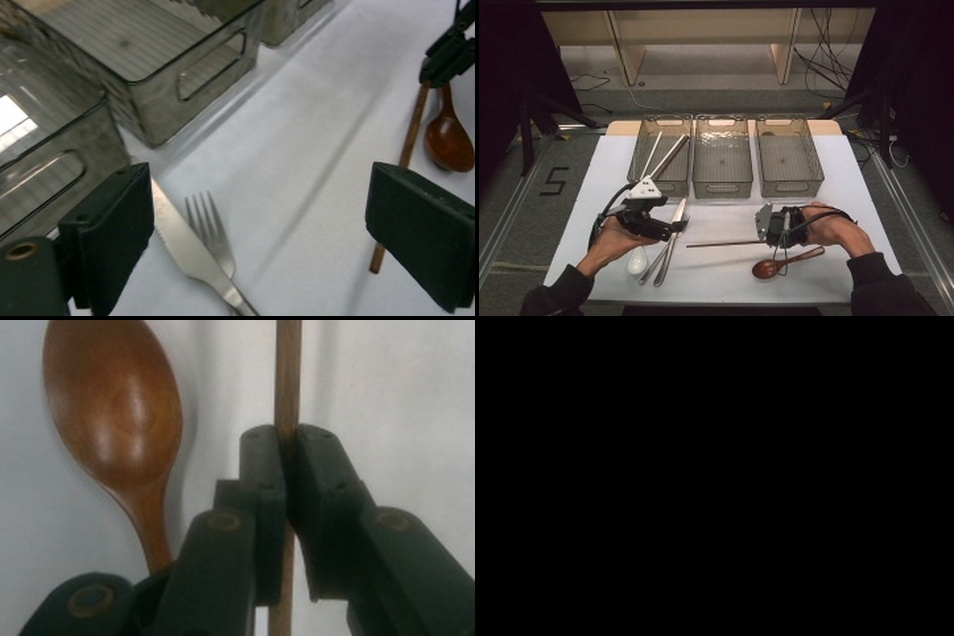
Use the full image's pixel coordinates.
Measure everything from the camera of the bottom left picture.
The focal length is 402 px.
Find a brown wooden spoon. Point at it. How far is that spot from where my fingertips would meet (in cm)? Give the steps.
Where the fingertips would meet: pixel (281, 453), depth: about 11.2 cm
Brown wooden spoon: pixel (113, 411), depth: about 12.5 cm
Ahead = object depth - fingertip depth = 12.5 - 11.2 = 1.3 cm
Right of the fingertips: about -5.2 cm
Down from the fingertips: about -1.3 cm
Distance = sqrt(ahead^2 + right^2 + down^2) = sqrt(1.3^2 + (-5.2)^2 + (-1.3)^2) = 5.5 cm
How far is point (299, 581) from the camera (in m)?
0.16
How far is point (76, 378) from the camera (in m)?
0.12
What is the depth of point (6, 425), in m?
0.14
